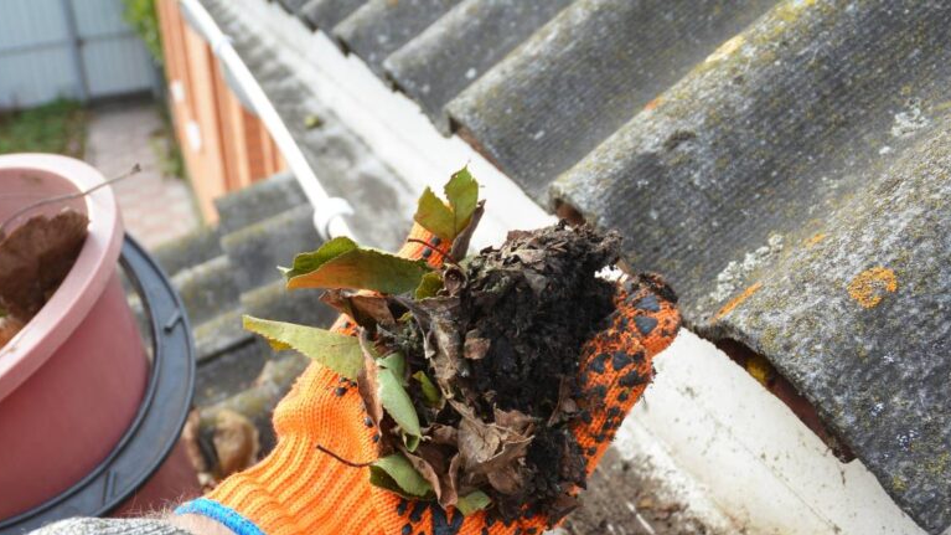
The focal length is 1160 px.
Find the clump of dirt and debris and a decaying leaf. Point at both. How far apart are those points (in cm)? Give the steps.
Clump of dirt and debris: pixel (470, 354), depth ≈ 44.0 cm
Decaying leaf: pixel (353, 268), depth ≈ 46.3 cm
Offset across the image ≈ 5.8 cm
Depth offset = 46.3 - 44.0 = 2.3 cm
Total distance = √(offset across the image² + depth offset²) = √(5.8² + 2.3²) = 6.2 cm
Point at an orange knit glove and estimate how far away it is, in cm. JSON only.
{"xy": [378, 525], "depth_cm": 47.4}
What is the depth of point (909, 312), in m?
0.419
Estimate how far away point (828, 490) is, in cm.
49.0
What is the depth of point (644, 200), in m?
0.516
